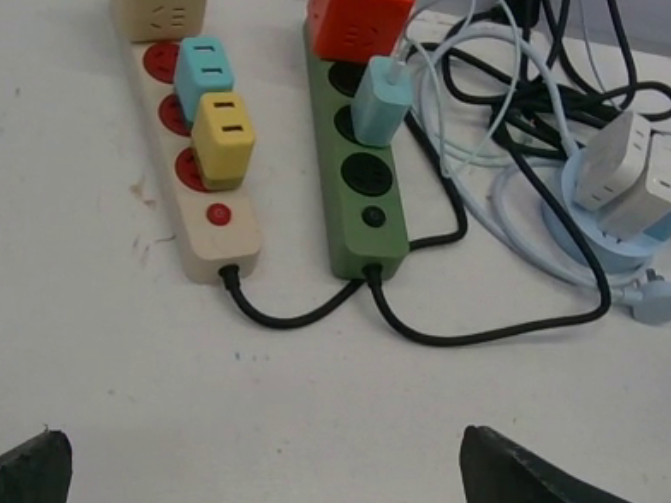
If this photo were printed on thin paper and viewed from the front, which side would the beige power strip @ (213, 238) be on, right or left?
left
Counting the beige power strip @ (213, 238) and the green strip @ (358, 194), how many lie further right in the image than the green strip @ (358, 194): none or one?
none
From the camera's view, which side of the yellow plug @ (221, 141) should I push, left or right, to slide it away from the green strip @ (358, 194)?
right
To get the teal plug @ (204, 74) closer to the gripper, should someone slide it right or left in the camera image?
right
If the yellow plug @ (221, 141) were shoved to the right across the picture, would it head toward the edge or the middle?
the middle
